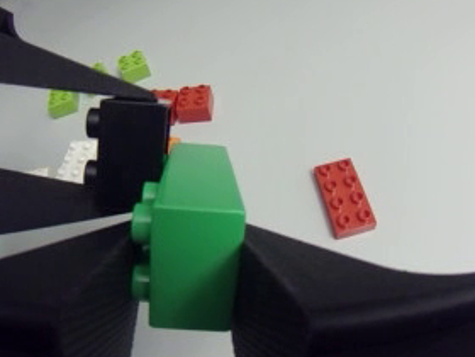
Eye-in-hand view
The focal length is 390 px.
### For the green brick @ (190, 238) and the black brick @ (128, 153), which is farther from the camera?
the black brick

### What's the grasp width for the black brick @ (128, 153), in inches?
0.8 in

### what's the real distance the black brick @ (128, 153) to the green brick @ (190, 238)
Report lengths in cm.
3.7 cm

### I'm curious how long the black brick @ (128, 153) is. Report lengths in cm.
3.2 cm

